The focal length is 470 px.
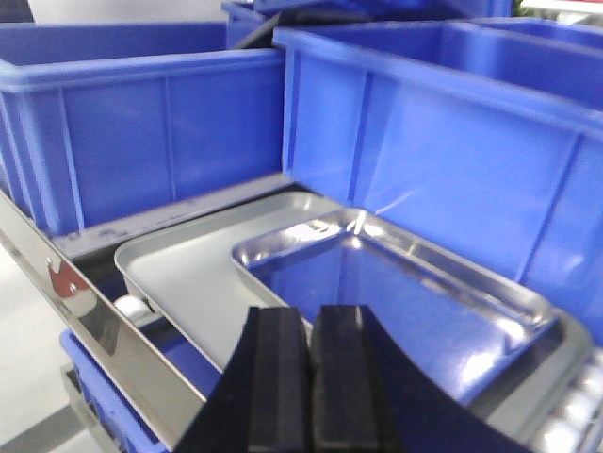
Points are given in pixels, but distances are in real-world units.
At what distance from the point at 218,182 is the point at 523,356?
0.373 meters

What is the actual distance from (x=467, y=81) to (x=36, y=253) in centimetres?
45.2

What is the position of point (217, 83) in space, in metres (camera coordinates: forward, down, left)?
(0.507, -0.138, 0.091)

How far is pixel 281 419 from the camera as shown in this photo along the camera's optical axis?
76 millimetres

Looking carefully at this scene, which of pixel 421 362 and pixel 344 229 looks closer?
pixel 421 362

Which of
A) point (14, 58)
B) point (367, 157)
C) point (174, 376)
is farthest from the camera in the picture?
point (14, 58)

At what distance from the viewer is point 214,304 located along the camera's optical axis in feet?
1.318

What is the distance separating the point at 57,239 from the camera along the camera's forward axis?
46.6 centimetres

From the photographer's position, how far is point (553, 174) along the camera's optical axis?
36.9 cm

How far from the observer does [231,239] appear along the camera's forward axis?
0.507 meters

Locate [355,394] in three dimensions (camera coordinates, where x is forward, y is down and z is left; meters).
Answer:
(0.081, 0.032, -0.009)

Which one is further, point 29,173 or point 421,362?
point 29,173

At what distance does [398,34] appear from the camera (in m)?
0.687

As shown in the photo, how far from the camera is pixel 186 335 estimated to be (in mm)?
353

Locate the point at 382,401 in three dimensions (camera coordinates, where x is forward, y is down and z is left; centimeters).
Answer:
(7.9, 3.2, -1.4)

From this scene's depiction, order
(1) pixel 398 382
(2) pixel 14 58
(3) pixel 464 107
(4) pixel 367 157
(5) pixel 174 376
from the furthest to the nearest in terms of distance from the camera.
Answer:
(2) pixel 14 58 > (4) pixel 367 157 > (3) pixel 464 107 > (5) pixel 174 376 > (1) pixel 398 382

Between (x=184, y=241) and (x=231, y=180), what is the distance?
0.121 meters

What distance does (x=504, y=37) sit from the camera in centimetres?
70.2

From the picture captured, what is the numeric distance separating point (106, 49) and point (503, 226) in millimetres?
591

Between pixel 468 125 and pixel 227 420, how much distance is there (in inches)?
14.81

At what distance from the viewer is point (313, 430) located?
75 millimetres

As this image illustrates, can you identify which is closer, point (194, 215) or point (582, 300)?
point (582, 300)

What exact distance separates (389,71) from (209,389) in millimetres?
304
